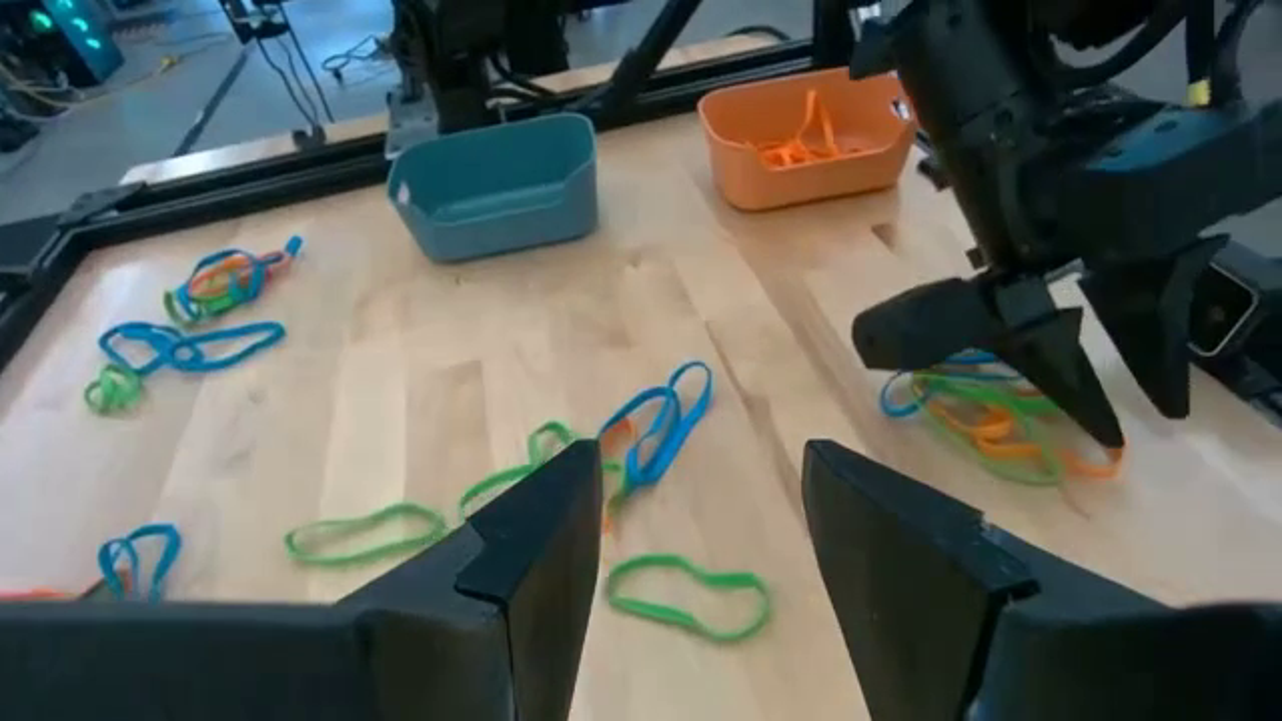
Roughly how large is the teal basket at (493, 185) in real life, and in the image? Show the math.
Real size ≈ 14.4 cm
Edge pixels: (395, 209), (596, 170)
Size in pixels = √((596 - 395)² + (209 - 170)²) = 205 px
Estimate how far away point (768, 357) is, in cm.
38.0
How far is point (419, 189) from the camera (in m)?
0.520
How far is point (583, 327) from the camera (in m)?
0.419
